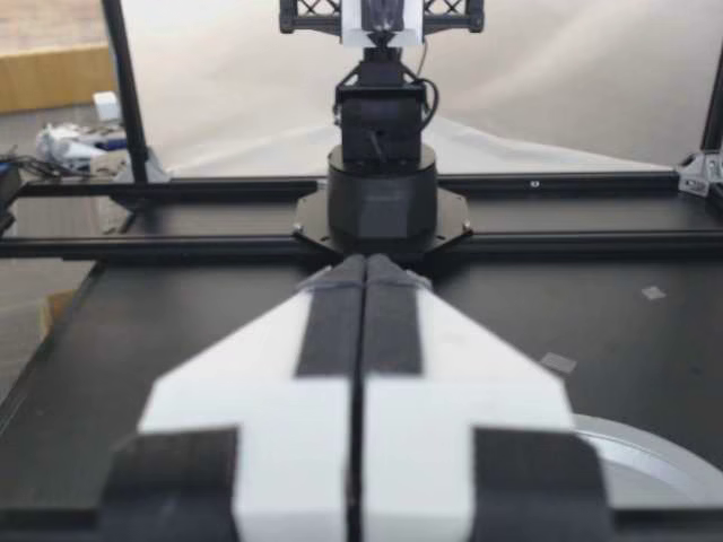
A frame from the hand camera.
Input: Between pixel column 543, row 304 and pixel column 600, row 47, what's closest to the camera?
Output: pixel column 543, row 304
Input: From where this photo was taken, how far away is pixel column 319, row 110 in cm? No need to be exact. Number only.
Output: 106
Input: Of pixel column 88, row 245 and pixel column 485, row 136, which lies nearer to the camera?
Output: pixel column 88, row 245
